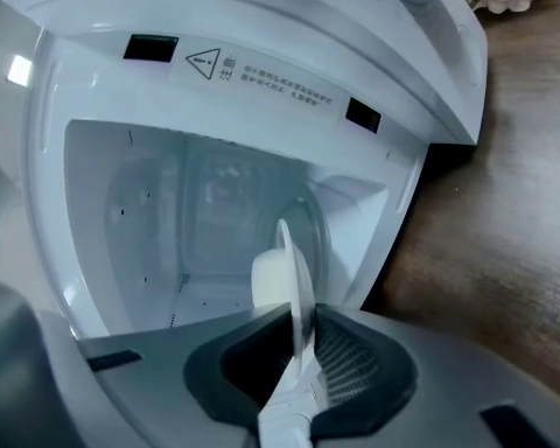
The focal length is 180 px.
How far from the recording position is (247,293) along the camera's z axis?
1.245ft

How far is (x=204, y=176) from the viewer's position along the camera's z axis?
31.4cm

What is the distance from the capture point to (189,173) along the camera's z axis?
0.304 metres

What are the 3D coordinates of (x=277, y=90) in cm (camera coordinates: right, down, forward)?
(-0.3, -5.6, 6.4)

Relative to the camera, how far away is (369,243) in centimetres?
11.5

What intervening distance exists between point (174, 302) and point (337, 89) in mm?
378

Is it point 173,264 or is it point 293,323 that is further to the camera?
point 173,264

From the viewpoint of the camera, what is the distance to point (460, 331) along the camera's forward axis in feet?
0.234

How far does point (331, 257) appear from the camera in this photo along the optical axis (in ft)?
0.509

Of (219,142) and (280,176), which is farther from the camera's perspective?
(280,176)

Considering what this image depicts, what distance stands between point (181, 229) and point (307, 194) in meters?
0.264

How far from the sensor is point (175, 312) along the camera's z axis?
282 millimetres

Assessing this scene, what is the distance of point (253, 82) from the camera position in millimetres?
61

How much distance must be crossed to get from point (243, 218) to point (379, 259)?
289mm

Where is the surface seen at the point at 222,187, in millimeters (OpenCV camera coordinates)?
(-110, -69, 330)

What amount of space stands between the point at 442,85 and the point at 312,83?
0.061m

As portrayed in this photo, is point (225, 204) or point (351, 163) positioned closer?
point (351, 163)

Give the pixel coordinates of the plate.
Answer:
(291,274)
